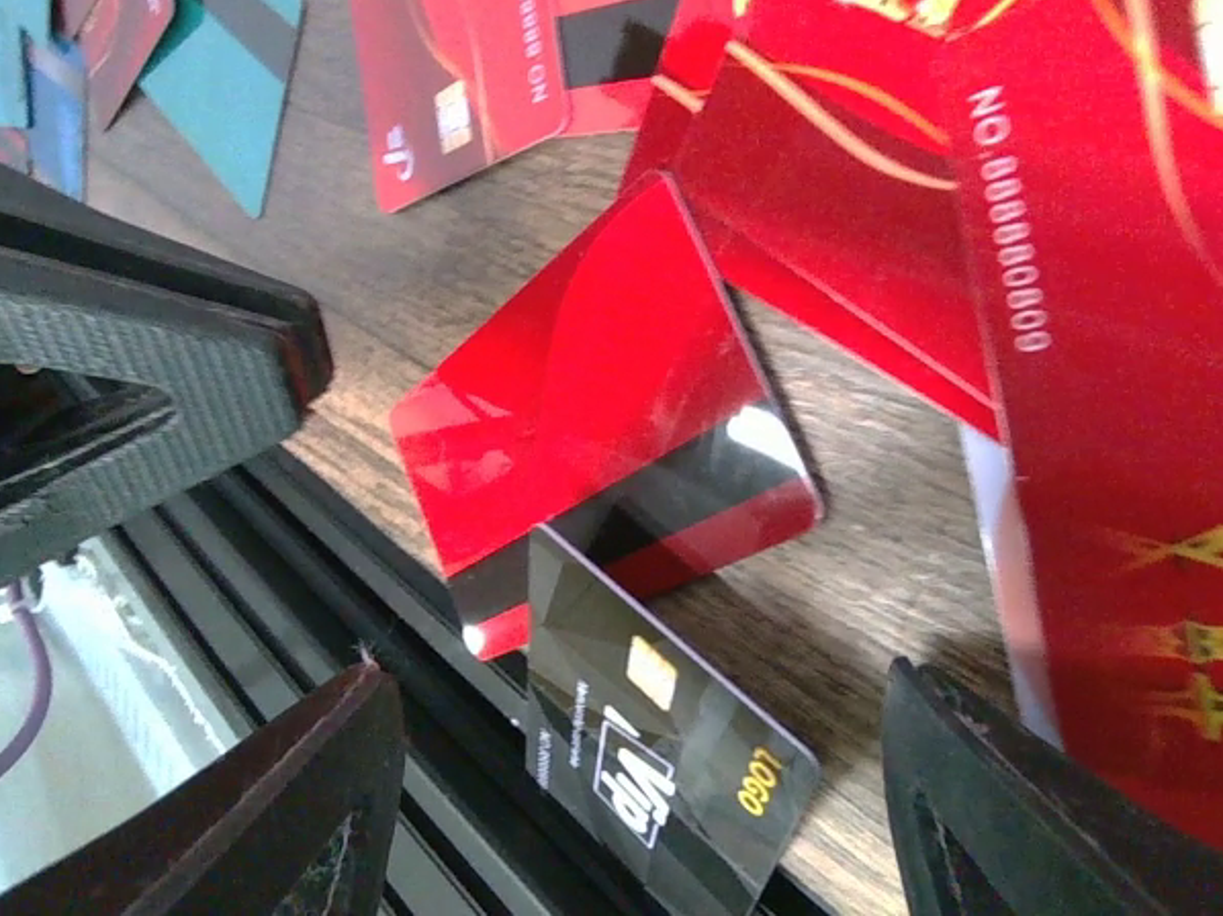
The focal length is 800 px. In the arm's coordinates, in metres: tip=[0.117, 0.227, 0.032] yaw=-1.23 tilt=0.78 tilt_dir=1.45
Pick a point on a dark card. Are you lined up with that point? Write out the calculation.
Dark card: at (649, 747)
Spot straight below the gripper: (749, 656)
Gap right in the picture ≈ -0.018 m
Gap up in the picture ≈ -0.021 m
Picture right, in the arm's axes = (cos(yaw), sin(yaw)) = (cos(-1.23), sin(-1.23)) = (0.334, -0.942)
Picture up, in the arm's axes = (-sin(yaw), cos(yaw)) = (0.942, 0.334)
Move = gap right · picture right + gap up · picture up = -0.018 · (0.334, -0.942) + (-0.021) · (0.942, 0.334) = (-0.026, 0.010) m
Goal = tip + move = (0.117, 0.227) + (-0.026, 0.010) = (0.091, 0.237) m
Length of the move = √((-0.026)² + 0.010²) = 0.028 m
Lined up (within 0.02 m)? 0.028 ≥ 0.02, so no
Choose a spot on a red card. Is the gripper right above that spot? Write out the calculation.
Red card: at (1121, 160)
Spot straight below the gripper: (749, 656)
Gap right in the picture ≈ 0.043 m
Gap up in the picture ≈ 0.061 m
Picture right, in the arm's axes = (cos(yaw), sin(yaw)) = (cos(-1.23), sin(-1.23)) = (0.334, -0.942)
Picture up, in the arm's axes = (-sin(yaw), cos(yaw)) = (0.942, 0.334)
Move = gap right · picture right + gap up · picture up = 0.043 · (0.334, -0.942) + 0.061 · (0.942, 0.334) = (0.072, -0.020) m
Goal = tip + move = (0.117, 0.227) + (0.072, -0.020) = (0.189, 0.207) m
Length of the move = √(0.072² + (-0.020)²) = 0.075 m
Lined up (within 0.02 m)? 0.075 ≥ 0.02, so no
